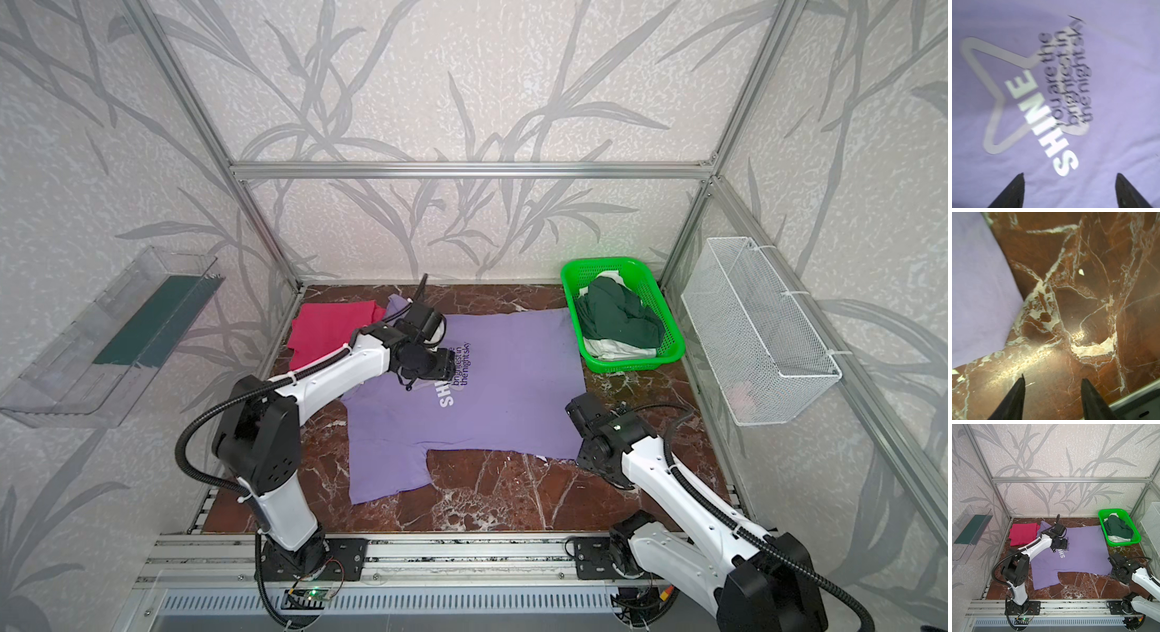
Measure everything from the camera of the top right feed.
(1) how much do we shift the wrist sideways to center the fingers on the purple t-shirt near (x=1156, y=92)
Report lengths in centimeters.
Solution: right by 14.0cm
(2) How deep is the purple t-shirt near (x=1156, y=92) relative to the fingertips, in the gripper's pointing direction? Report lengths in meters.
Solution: 0.132m
